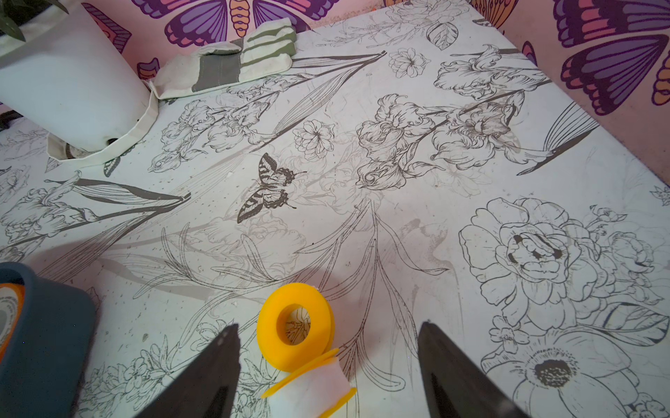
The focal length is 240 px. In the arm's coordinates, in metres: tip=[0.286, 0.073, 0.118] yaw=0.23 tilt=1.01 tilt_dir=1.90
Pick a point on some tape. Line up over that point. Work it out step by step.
Tape: at (287, 356)
Where the gripper would land: (352, 348)
Gap right in the picture ≈ -0.046 m
Gap up in the picture ≈ -0.006 m
Picture right, in the arm's axes = (cos(yaw), sin(yaw)) = (cos(0.23), sin(0.23)) = (0.974, 0.228)
Picture up, in the arm's axes = (-sin(yaw), cos(yaw)) = (-0.228, 0.974)
Move = gap right × picture right + gap up × picture up = -0.046 × (0.974, 0.228) + (-0.006) × (-0.228, 0.974) = (-0.043, -0.016) m
Goal = tip + move = (0.286, 0.073) + (-0.043, -0.016) = (0.243, 0.057) m
Distance to move = √((-0.043)² + (-0.016)²) = 0.046 m
Lined up before moving (within 0.02 m)? 0.046 ≥ 0.02, so no
